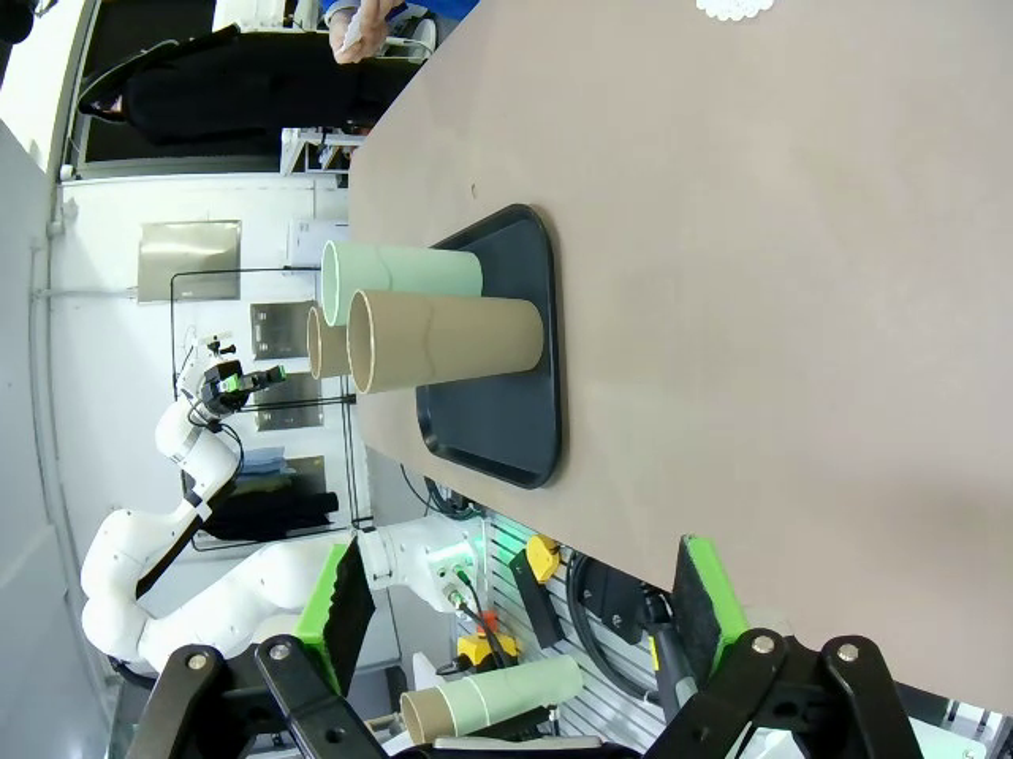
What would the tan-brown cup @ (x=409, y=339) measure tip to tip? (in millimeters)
172
